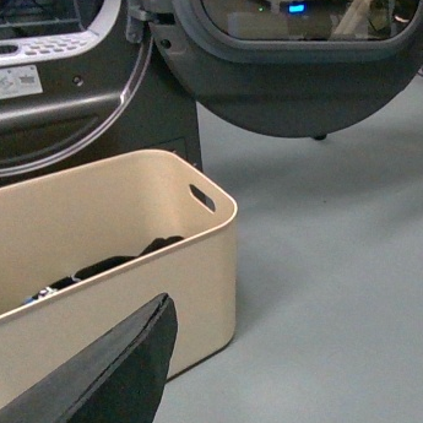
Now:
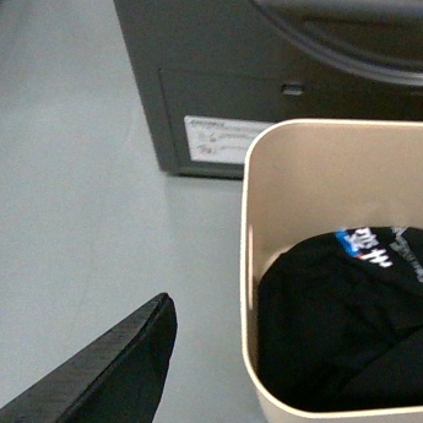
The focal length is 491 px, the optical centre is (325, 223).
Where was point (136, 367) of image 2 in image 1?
on the gripper
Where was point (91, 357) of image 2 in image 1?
on the gripper
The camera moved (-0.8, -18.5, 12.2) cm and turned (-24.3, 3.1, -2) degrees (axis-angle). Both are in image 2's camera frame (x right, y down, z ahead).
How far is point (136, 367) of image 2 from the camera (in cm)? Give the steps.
In image 1: it moves with the camera, so can't triangulate
Depth ≈ 8.2 cm
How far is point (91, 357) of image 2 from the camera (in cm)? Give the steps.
In image 1: it moves with the camera, so can't triangulate
Depth ≈ 7.6 cm
